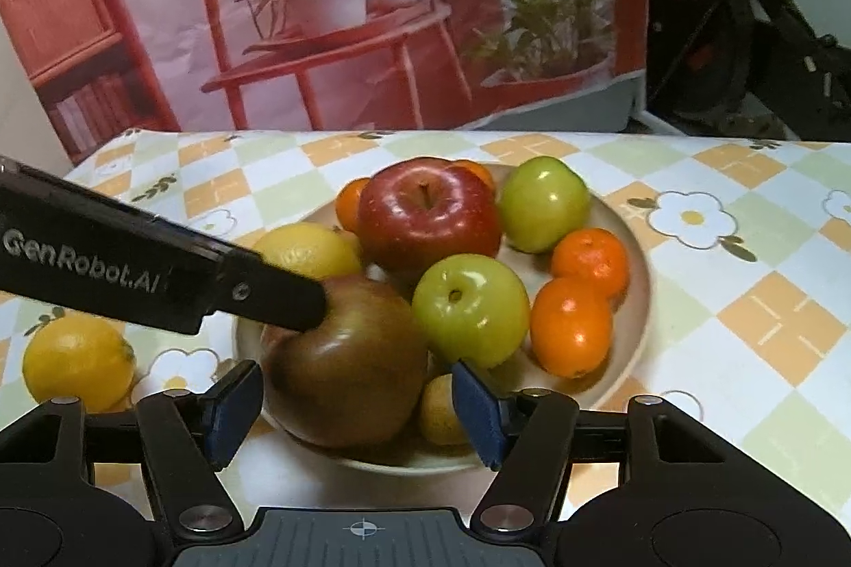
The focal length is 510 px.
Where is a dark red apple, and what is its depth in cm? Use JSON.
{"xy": [424, 210], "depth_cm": 22.6}
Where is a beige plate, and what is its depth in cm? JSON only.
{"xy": [409, 454], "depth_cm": 18.3}
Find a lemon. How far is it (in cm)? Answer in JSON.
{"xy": [78, 355], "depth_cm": 22.4}
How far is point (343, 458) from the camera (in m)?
0.17
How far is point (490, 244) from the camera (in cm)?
22.4
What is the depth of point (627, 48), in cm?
99.8
